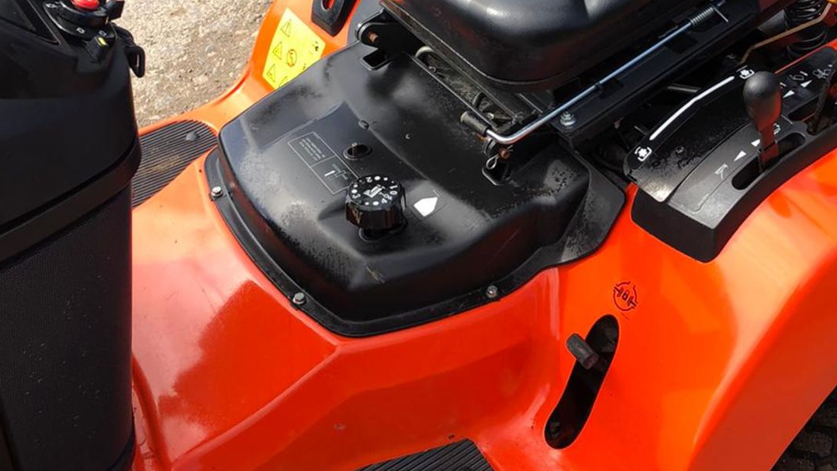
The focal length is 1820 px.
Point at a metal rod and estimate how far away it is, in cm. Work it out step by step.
Position in the image: (602, 82)
Edges: (498, 144), (718, 8)
Size in pixels = √((718 − 498)² + (144 − 8)²) = 259 px
True size ≈ 26.1 cm
Depth = focal length × true size ÷ size in pixels = 1820 × 26.1 ÷ 259 = 183.4 cm
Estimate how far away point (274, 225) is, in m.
1.893
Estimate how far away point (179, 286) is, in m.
1.890
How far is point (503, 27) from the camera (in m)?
1.778
